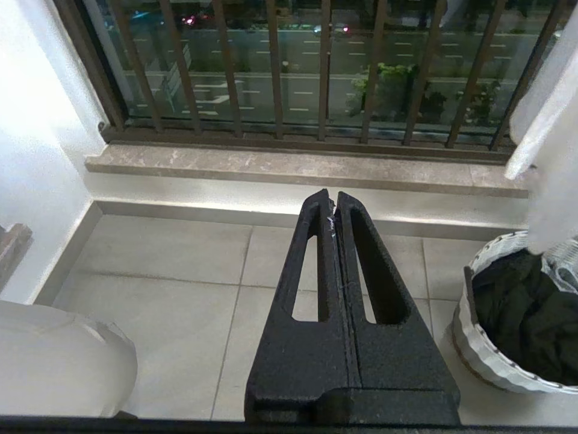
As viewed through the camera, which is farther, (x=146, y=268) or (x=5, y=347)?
(x=146, y=268)

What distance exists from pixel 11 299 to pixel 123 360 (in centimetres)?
79.0

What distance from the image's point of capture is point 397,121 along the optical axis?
3.798 ft

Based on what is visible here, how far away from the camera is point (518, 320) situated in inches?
33.44

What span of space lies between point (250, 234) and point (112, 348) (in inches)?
33.93

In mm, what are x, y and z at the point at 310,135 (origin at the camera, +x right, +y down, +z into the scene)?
(69, -252, 1211)

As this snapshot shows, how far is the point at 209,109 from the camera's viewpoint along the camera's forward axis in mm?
1200

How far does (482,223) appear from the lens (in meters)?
1.282

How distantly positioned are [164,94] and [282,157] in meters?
0.398

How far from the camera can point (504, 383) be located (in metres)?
0.894

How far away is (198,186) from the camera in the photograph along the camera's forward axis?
131.2 cm

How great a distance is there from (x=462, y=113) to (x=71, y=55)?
3.546 feet

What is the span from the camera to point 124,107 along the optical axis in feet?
4.149

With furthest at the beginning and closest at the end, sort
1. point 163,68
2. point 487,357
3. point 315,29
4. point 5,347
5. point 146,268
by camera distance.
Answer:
point 146,268
point 163,68
point 315,29
point 487,357
point 5,347

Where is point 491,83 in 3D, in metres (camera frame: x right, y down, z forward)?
(0.539, -0.355, 1.035)

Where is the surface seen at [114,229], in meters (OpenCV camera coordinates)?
(-0.619, 0.044, 1.415)

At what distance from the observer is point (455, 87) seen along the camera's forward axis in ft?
3.434

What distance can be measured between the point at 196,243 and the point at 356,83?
2.429ft

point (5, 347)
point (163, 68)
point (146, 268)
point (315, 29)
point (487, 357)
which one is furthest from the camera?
point (146, 268)

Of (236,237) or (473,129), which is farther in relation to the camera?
(236,237)

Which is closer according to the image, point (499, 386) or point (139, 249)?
point (499, 386)

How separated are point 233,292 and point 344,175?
0.502 m

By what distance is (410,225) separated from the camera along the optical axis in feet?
4.302
